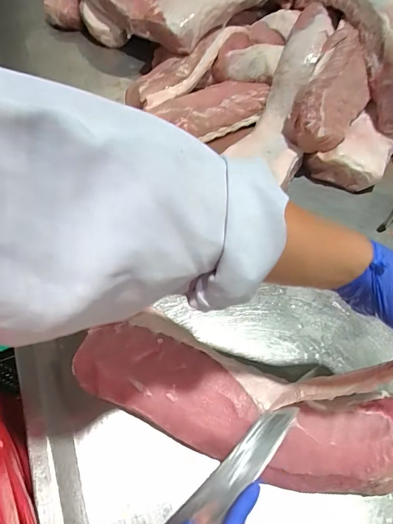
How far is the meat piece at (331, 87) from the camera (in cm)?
67.1
